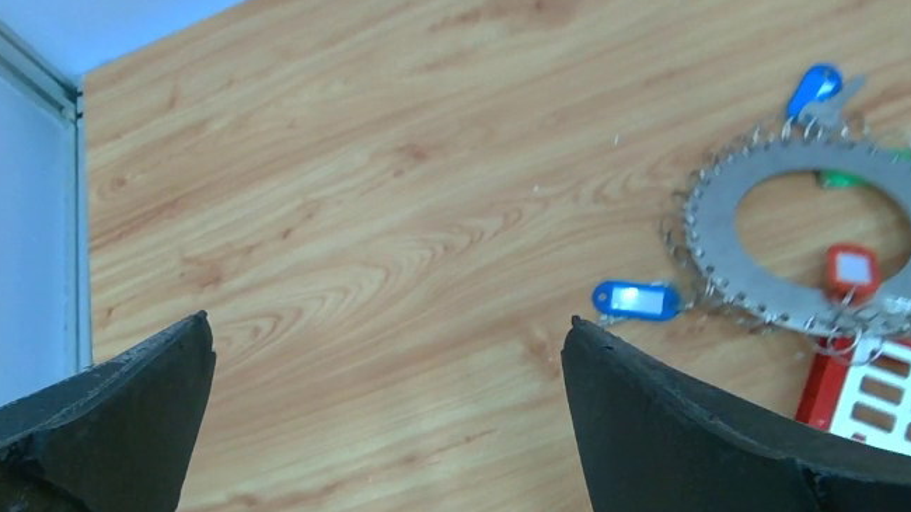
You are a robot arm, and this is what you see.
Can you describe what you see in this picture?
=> Two dark gripper fingers reach over a light wood-grain surface, with a grey ring holding keys and coloured tags to the right and a pale blue panel with a metal edge to the left.
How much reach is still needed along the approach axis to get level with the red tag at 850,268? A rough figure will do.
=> 5 in
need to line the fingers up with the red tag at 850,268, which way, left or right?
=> right
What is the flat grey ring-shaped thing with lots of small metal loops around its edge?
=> A large key ring holder
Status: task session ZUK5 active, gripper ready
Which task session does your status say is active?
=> ZUK5
